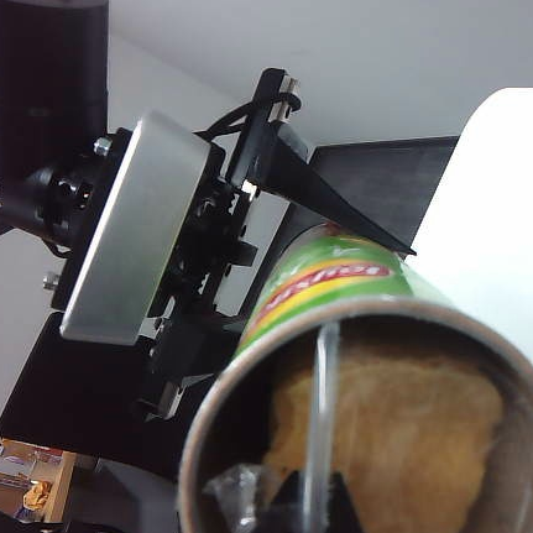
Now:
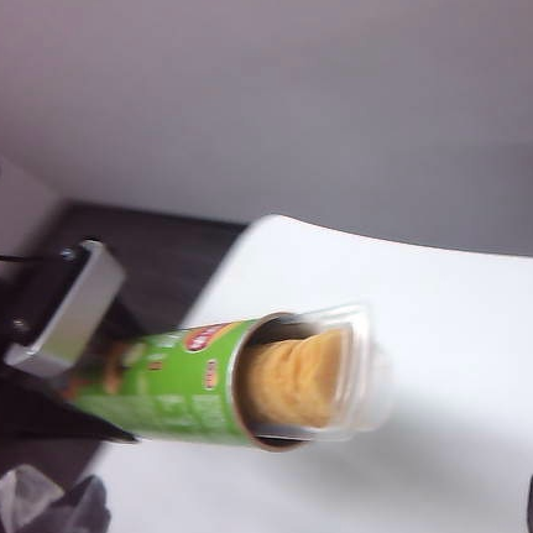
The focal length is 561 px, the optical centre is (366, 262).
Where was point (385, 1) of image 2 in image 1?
out of view
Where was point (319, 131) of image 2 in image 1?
[528, 9]
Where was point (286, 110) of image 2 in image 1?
out of view
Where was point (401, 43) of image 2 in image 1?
out of view
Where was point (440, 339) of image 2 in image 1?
out of view
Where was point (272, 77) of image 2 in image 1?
out of view
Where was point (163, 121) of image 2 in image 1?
[366, 43]
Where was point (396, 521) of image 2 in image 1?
out of view
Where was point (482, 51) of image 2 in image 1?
out of view
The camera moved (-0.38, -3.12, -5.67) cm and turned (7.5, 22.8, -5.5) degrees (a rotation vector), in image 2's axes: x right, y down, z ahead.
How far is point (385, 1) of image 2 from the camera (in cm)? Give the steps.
Match in image 1: out of view, so can't triangulate
Depth: about 74.1 cm
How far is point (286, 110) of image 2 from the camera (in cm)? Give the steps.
Match in image 1: out of view, so can't triangulate
Depth: about 109.6 cm
